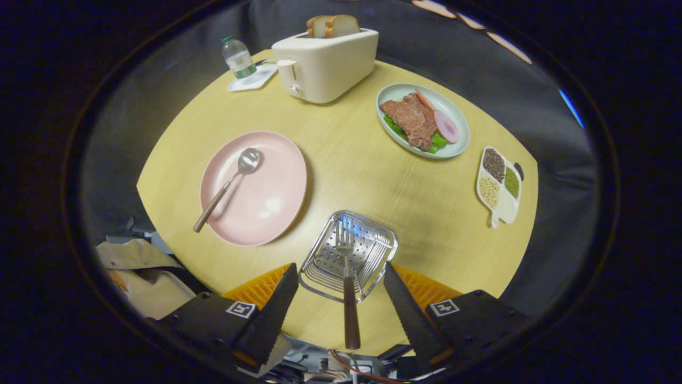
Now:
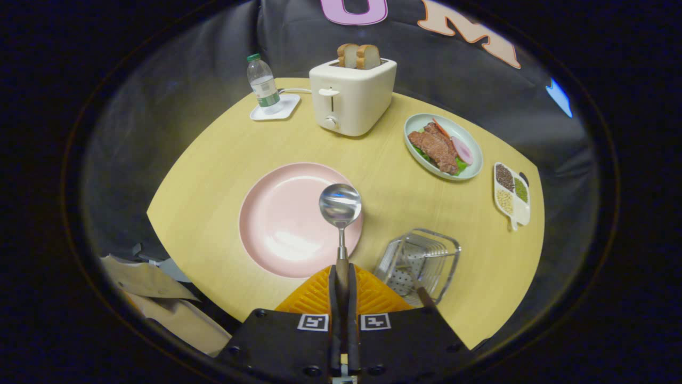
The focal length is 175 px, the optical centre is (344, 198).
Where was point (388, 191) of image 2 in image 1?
[346, 162]
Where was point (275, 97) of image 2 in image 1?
[251, 70]
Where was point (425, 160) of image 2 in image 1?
[393, 132]
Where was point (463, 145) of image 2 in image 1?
[449, 120]
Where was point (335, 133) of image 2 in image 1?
[302, 100]
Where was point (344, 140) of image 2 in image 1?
[310, 107]
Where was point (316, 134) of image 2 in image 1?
[284, 102]
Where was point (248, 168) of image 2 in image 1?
[217, 139]
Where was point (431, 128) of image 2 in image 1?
[411, 99]
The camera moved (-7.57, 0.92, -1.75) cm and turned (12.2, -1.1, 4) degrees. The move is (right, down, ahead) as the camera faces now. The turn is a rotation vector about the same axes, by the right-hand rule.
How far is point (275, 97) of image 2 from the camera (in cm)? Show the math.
Same point in image 1: (251, 70)
Lens distortion: too large to triangulate
Estimated depth ≈ 37.1 cm
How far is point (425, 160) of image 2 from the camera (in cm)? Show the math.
Same point in image 1: (393, 132)
Lens distortion: too large to triangulate
Estimated depth ≈ 30.6 cm
